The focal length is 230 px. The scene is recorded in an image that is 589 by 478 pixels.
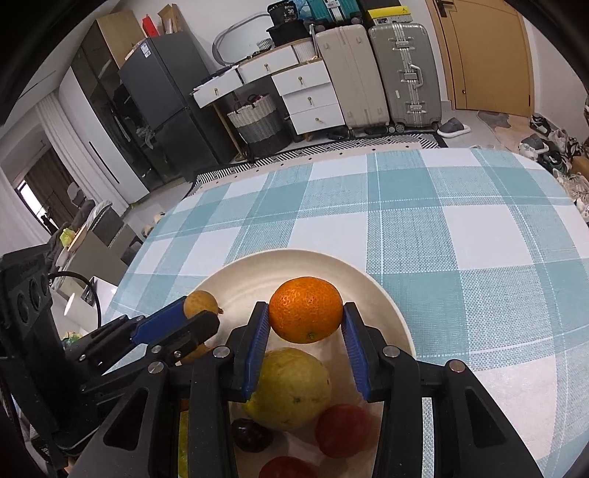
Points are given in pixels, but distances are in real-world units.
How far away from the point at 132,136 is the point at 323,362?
2.672 m

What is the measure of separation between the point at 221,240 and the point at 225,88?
4.854ft

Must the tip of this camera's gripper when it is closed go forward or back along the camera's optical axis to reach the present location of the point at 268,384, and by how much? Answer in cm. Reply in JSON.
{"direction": "back", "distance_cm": 3.8}

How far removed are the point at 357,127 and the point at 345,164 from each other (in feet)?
4.163

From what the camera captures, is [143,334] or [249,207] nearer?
[143,334]

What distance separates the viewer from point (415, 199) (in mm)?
202

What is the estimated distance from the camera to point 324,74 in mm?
1027

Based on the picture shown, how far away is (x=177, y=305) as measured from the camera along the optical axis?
15.3cm

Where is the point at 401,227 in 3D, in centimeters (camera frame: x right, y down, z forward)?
(8.5, -2.4, 18.8)

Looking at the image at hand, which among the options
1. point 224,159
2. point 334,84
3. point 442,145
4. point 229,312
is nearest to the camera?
point 229,312

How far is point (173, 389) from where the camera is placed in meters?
0.063

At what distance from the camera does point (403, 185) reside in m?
0.221

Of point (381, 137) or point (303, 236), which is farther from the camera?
point (381, 137)

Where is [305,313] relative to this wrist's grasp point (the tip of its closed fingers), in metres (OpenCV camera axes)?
(-0.001, -0.008, -0.023)

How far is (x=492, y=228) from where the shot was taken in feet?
0.488

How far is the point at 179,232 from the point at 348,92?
131.5 centimetres

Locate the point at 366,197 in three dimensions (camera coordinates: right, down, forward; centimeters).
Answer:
(6.4, -6.0, 22.8)

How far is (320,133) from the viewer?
58.71 inches

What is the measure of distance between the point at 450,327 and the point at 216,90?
5.673 feet

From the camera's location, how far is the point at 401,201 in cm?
20.7

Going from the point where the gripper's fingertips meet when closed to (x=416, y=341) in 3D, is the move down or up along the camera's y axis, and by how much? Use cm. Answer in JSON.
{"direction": "down", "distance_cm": 2.0}

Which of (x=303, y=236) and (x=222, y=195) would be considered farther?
(x=222, y=195)

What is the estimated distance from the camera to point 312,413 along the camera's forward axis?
90mm

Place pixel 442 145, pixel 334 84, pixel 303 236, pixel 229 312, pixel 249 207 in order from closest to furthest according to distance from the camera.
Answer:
pixel 229 312 < pixel 303 236 < pixel 249 207 < pixel 442 145 < pixel 334 84

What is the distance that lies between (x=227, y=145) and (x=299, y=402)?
2.014 meters

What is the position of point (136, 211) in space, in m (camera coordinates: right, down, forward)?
(-2.284, -0.585, 2.369)

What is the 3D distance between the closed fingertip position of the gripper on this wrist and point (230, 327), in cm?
8.3
